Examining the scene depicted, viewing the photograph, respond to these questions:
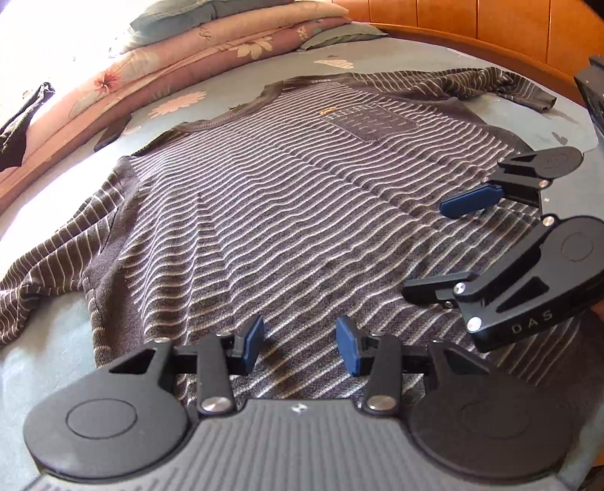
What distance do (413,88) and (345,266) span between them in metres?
0.341

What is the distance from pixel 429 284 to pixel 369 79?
450mm

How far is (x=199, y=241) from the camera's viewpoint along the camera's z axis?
225 millimetres

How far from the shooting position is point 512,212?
0.195 meters

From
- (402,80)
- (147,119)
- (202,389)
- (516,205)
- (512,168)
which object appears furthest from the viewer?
(147,119)

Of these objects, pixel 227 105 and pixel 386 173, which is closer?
pixel 386 173

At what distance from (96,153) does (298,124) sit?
18.46 inches

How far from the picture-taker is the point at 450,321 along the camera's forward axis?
0.152 meters

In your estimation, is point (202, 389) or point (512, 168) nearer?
point (202, 389)

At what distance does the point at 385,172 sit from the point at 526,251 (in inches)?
6.87

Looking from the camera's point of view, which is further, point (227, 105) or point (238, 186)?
point (227, 105)

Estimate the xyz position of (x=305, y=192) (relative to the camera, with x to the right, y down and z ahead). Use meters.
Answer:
(0.006, -0.056, 0.251)

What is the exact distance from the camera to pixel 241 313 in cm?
17.8

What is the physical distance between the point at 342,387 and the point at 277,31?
3.424 ft

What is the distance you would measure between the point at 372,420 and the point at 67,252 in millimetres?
315

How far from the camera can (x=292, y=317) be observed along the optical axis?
172 millimetres

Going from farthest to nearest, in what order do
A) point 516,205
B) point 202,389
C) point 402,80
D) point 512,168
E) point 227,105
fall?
point 227,105 → point 402,80 → point 516,205 → point 512,168 → point 202,389

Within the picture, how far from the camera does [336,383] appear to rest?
14.2cm

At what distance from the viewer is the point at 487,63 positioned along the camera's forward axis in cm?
56.5

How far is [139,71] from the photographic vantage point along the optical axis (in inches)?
23.00

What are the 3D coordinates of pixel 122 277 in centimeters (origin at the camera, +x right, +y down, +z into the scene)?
(-14.9, 1.9, 20.4)

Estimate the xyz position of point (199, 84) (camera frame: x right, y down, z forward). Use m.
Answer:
(-0.286, -0.492, 0.665)

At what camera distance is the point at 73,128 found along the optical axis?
0.549 meters
